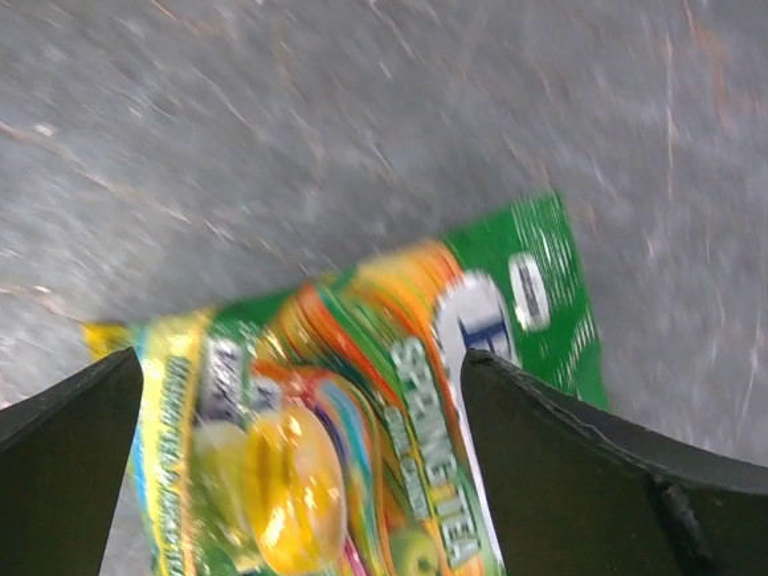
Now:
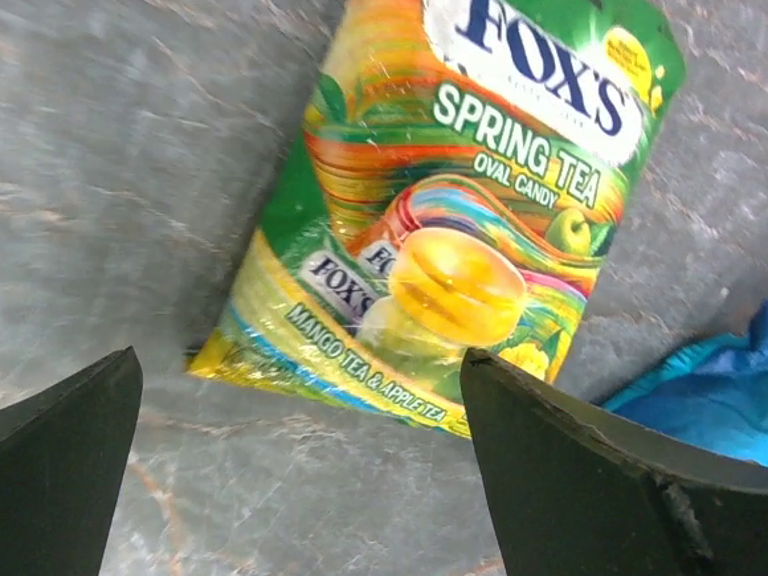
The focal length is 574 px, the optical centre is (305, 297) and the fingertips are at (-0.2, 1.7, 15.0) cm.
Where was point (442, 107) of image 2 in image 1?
[402, 351]
